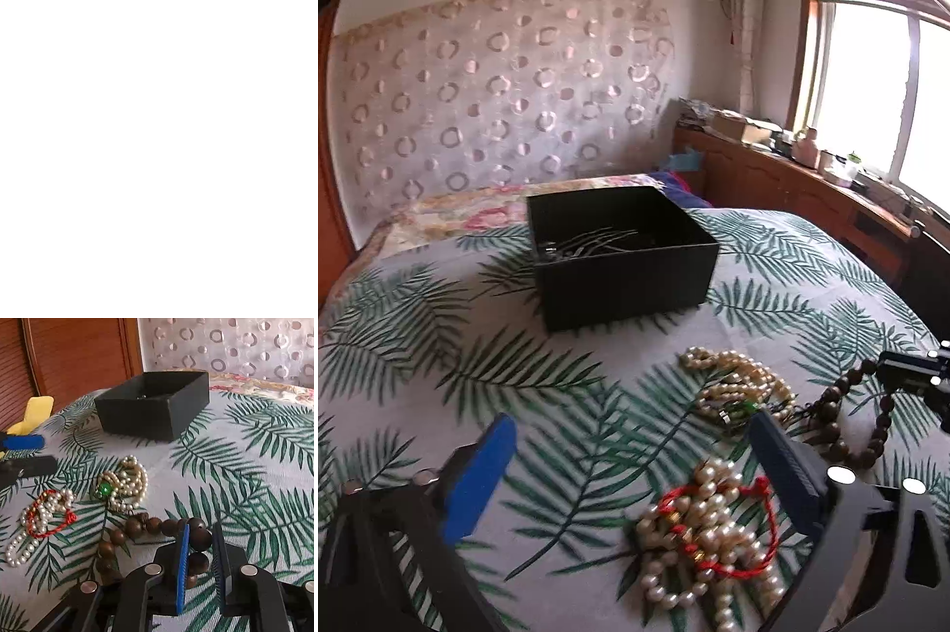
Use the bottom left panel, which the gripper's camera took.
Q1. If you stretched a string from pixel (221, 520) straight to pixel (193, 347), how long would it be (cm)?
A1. It comes to 220.0 cm.

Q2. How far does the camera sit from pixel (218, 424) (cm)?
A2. Around 26.8 cm.

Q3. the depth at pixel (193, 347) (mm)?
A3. It's 1859 mm away.

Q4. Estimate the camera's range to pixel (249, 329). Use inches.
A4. It's 57.8 in away.

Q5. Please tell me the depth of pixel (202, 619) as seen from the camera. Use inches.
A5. The depth is 4.1 in.

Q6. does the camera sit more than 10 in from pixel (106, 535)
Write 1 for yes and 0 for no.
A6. 0

